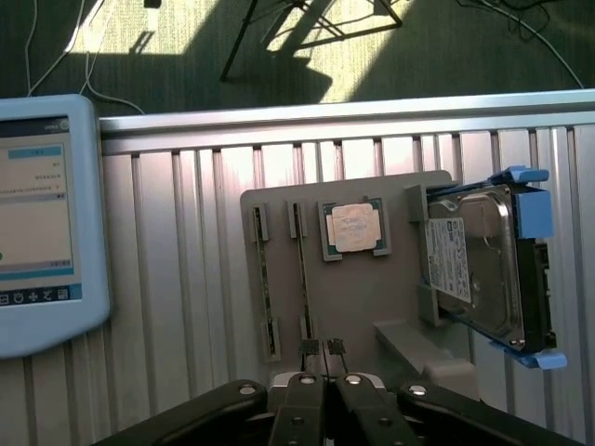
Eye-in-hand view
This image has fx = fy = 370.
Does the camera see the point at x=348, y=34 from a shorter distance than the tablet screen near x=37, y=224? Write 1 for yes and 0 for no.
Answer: 0
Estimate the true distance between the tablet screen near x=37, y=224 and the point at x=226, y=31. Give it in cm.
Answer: About 108.5 cm, straight-line.
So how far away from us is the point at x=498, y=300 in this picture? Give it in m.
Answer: Roughly 0.226 m from the viewpoint.
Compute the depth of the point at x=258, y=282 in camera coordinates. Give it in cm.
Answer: About 35.4 cm.
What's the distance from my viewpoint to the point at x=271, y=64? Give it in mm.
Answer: 1194 mm, roughly.
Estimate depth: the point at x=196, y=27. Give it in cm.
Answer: I'd say 119.4 cm.
